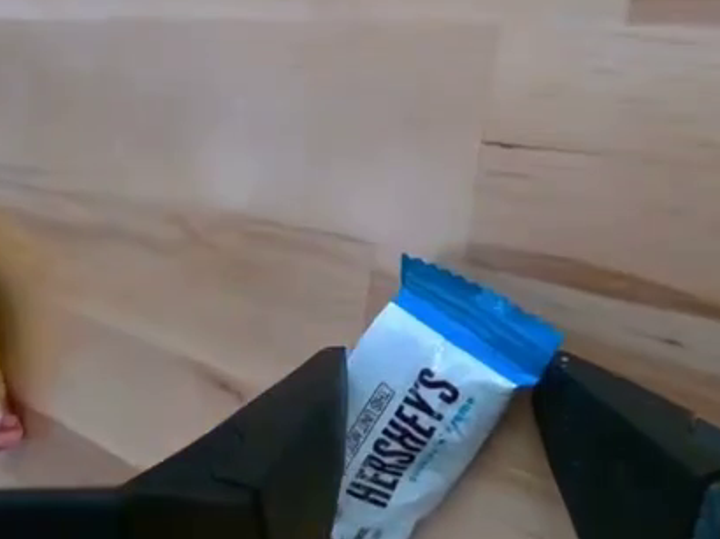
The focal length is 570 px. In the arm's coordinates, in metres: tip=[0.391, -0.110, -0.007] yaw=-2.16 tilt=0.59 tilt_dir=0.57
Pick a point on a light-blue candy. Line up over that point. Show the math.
Light-blue candy: pixel (415, 431)
Where the gripper would land: (454, 369)
Gap right in the image ~ -0.001 m
Gap up in the image ~ -0.008 m
Image right, in the arm's axes = (cos(yaw), sin(yaw)) = (cos(-2.16), sin(-2.16)) = (-0.556, -0.831)
Image up, in the arm's axes = (-sin(yaw), cos(yaw)) = (0.831, -0.556)
Move = gap right * image right + gap up * image up = -0.001 * (-0.556, -0.831) + (-0.008) * (0.831, -0.556) = (-0.006, 0.005) m
Goal = tip + move = (0.391, -0.110) + (-0.006, 0.005) = (0.385, -0.105) m
Distance to move = sqrt((-0.006)**2 + 0.005**2) = 0.008 m
Lined up before the move (within 0.02 m)? 0.008 < 0.02, so yes
